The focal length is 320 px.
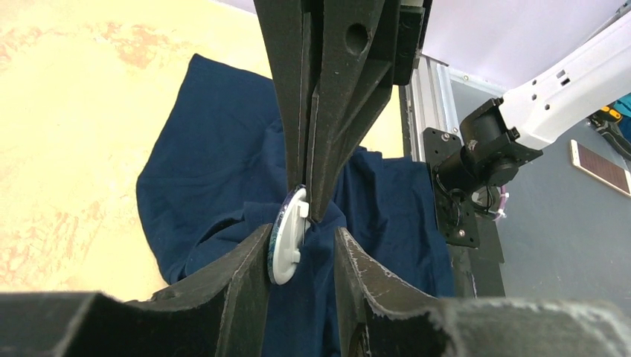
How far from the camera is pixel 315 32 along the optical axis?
0.114 meters

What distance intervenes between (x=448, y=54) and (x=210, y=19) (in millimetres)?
453

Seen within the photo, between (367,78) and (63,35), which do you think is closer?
(367,78)

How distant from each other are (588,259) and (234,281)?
2.118 feet

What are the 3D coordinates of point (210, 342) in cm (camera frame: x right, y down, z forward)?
(-2.2, 3.3, 6.4)

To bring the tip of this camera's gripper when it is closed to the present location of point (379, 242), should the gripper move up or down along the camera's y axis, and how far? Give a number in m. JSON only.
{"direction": "down", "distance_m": 0.051}

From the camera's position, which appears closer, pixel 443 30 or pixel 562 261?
pixel 562 261

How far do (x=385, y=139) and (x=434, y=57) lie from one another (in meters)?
0.270

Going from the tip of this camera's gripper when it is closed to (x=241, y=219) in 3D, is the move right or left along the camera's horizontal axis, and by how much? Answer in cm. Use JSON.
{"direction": "left", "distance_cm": 7.3}

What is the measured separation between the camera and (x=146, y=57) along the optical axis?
1.405 ft

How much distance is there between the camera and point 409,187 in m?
0.468

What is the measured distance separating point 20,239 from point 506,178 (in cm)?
52.1

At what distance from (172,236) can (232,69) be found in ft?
0.836

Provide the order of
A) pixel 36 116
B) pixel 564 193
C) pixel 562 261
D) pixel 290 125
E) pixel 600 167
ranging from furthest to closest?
pixel 600 167 > pixel 564 193 > pixel 562 261 > pixel 36 116 > pixel 290 125

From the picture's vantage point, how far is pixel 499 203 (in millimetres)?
508

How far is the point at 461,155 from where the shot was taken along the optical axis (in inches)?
17.27

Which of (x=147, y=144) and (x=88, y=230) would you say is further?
(x=147, y=144)

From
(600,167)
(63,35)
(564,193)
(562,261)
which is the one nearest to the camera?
(63,35)

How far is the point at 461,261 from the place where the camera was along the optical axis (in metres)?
0.435

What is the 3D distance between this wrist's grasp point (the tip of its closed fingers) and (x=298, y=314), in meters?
0.188

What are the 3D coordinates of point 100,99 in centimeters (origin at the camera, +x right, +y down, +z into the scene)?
(-26.1, -9.6, 37.8)

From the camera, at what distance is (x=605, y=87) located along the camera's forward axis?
0.294 m

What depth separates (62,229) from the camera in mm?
302

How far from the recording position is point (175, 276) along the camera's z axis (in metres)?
0.304

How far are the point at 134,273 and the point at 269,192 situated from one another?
0.512 feet

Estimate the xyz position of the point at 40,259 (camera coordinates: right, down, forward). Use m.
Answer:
(-0.251, 0.071, 0.286)

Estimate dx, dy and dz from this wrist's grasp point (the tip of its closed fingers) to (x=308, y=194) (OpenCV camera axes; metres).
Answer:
(0.002, -0.018, -0.010)
